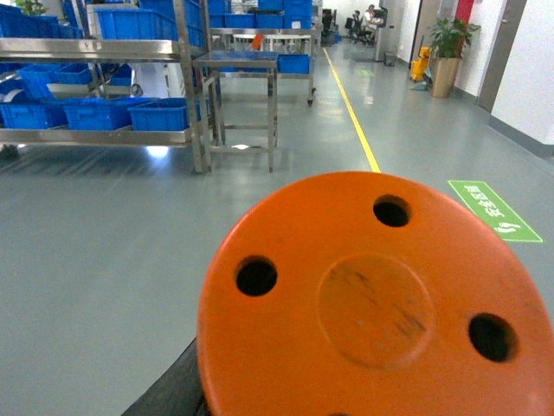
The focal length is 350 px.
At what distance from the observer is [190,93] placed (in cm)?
227.2

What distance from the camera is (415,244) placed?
80mm

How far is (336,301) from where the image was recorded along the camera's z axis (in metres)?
0.074

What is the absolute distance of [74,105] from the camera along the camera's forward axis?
2293 mm

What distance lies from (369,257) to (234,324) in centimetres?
3.3

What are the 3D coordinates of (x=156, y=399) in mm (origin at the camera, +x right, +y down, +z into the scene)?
(-26, 37, 70)

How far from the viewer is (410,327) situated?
7.0cm

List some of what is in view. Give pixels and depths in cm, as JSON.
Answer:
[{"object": "orange cap", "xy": [381, 303], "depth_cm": 7.3}]

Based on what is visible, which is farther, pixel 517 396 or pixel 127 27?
pixel 127 27

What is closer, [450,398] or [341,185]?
[450,398]

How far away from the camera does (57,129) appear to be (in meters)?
2.317

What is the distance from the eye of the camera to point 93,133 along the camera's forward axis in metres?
2.306

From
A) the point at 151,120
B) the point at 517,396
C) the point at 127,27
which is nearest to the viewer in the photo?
the point at 517,396

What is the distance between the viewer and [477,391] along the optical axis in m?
0.063

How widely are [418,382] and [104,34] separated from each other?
97.30 inches

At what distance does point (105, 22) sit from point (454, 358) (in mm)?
2467

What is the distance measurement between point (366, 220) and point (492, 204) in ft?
8.380

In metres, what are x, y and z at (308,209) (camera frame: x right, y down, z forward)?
(0.006, -0.002, 0.086)
